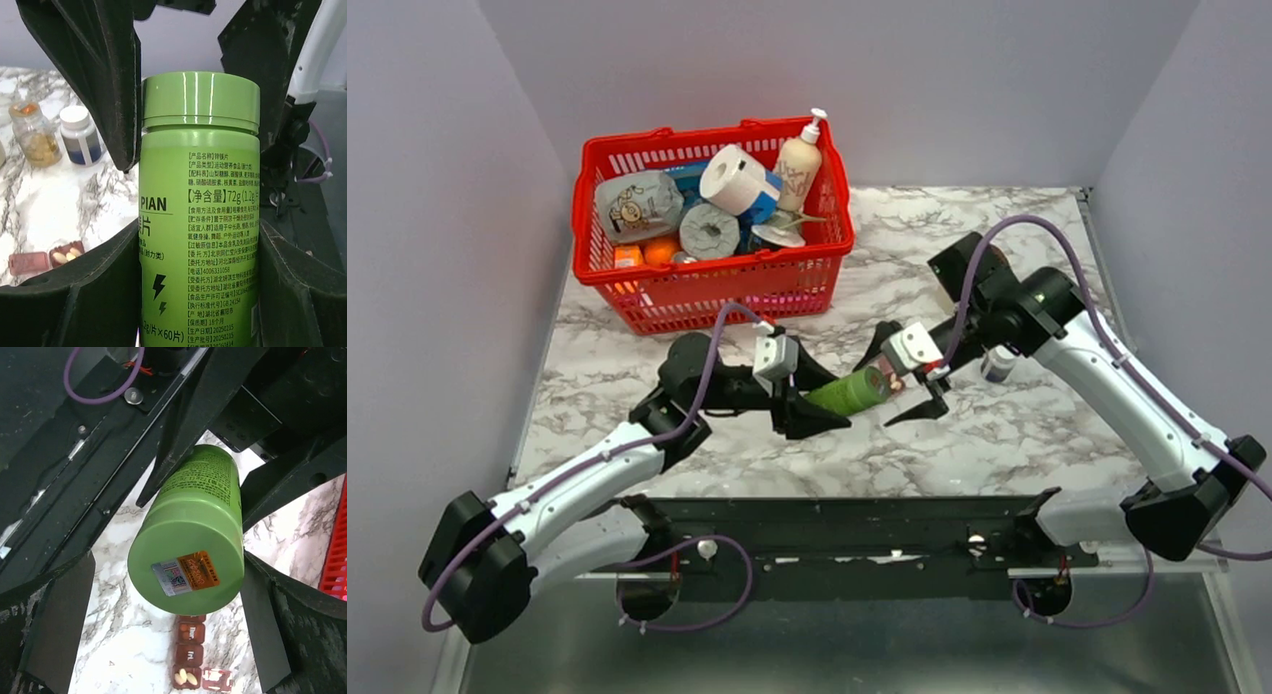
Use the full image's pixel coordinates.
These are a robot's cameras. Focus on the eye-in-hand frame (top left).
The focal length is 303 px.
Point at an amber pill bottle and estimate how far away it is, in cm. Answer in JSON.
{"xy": [33, 134], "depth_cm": 43.4}
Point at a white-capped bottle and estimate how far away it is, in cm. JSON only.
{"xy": [82, 134], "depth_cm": 43.9}
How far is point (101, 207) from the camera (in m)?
0.44
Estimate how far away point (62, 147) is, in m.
0.50
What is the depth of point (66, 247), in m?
0.37
